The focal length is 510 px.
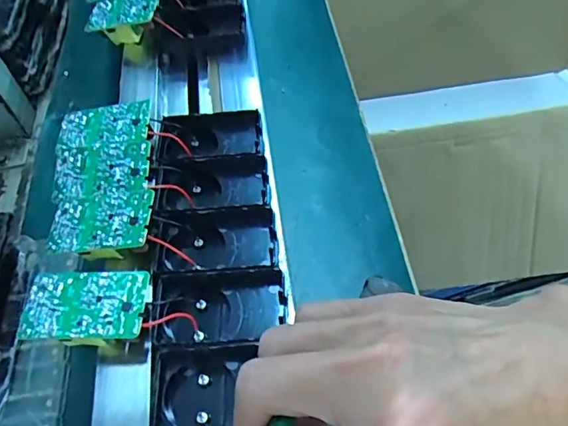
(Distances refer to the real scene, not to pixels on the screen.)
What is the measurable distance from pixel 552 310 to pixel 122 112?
28.0cm

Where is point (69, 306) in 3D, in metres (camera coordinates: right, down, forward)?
(-0.112, 0.049, 0.265)

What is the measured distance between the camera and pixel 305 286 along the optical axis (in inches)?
14.23

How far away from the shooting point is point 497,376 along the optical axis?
0.595 feet

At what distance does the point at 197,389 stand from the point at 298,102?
0.283 m

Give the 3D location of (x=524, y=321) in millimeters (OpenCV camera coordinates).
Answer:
(97, 44, 204)

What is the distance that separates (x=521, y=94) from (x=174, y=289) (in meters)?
0.901

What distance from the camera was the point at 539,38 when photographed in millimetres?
1048

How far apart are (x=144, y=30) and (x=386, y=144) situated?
0.238m

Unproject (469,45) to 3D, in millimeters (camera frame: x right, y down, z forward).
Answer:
(395, -356, 1077)

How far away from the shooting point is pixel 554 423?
0.177m

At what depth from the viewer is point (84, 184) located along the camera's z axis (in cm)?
31.5

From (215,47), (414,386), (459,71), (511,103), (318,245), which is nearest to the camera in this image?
(414,386)

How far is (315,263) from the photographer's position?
373 millimetres

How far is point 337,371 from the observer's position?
18.7 cm

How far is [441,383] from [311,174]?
0.866 feet

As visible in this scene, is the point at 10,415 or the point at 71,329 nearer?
the point at 71,329

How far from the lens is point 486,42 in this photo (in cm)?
106.1

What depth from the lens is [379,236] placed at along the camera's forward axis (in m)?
0.380

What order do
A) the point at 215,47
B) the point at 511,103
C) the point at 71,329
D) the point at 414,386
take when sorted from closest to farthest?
1. the point at 414,386
2. the point at 71,329
3. the point at 215,47
4. the point at 511,103

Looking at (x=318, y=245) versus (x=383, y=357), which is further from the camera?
(x=318, y=245)

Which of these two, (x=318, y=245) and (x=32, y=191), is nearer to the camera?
(x=318, y=245)

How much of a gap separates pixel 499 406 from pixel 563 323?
5.4 centimetres
